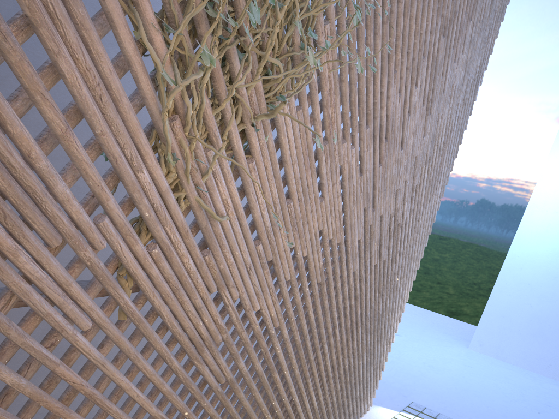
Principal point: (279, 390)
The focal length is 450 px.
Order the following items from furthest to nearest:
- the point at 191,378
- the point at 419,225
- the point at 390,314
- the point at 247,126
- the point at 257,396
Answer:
1. the point at 390,314
2. the point at 419,225
3. the point at 257,396
4. the point at 191,378
5. the point at 247,126

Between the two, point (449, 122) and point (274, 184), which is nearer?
point (274, 184)

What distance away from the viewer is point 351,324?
3.18m

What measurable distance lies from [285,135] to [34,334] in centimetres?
183

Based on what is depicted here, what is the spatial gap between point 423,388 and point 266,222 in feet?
16.1

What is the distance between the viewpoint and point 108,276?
3.56 feet

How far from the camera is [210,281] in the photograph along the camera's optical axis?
4.79 feet

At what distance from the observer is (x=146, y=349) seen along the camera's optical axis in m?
1.41

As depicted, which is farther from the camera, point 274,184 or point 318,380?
point 318,380

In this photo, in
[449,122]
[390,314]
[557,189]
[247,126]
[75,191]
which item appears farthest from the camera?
[557,189]

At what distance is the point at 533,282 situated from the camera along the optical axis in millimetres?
7761

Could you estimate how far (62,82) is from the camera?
215 cm

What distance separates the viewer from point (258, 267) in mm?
1699

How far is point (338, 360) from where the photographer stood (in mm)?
3220

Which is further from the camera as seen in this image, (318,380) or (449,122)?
(449,122)

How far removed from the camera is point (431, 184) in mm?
3665

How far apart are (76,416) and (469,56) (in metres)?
3.66

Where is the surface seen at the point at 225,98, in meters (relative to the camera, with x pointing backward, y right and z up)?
(-1.16, -0.14, 0.75)

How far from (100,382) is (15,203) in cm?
56

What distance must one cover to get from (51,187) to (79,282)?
1.17ft

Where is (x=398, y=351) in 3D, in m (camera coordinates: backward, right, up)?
(-7.43, 1.97, 0.64)

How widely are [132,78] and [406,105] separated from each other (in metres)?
1.49

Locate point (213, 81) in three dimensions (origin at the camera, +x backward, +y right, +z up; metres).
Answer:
(-1.17, -0.17, 0.80)
